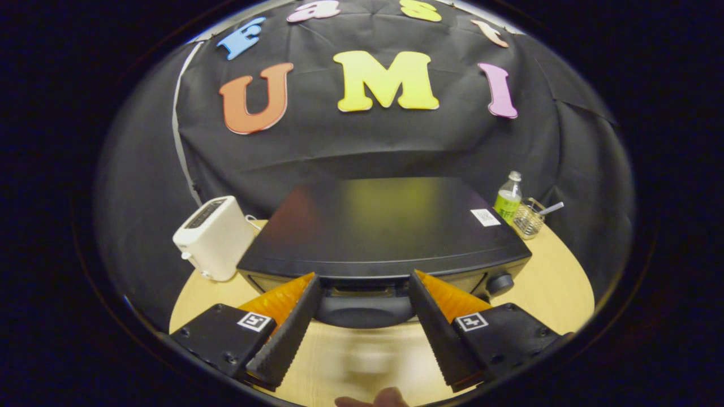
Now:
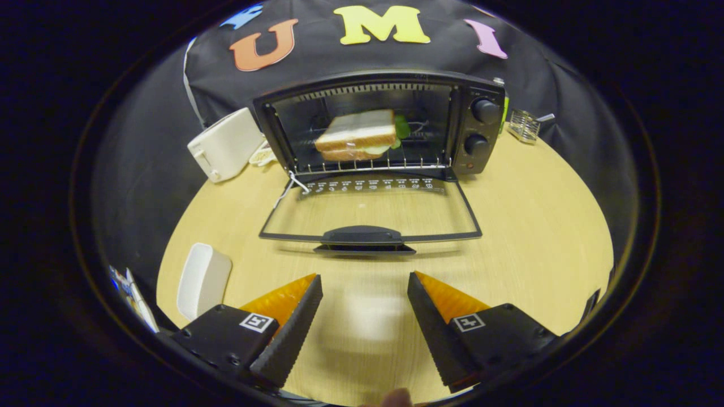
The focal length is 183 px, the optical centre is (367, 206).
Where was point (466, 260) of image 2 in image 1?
out of view
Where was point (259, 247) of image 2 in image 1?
out of view
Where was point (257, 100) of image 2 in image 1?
moved
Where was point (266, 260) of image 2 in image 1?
out of view
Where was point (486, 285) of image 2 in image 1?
out of view
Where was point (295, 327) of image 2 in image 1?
on the gripper
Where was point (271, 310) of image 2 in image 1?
on the gripper
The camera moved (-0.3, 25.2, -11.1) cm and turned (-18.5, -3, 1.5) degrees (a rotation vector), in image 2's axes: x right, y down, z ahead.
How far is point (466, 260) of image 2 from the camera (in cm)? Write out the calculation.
In image 1: out of view, so can't triangulate
Depth by eye: about 18.8 cm
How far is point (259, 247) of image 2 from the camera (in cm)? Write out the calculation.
In image 1: out of view, so can't triangulate
Depth by eye: about 22.6 cm
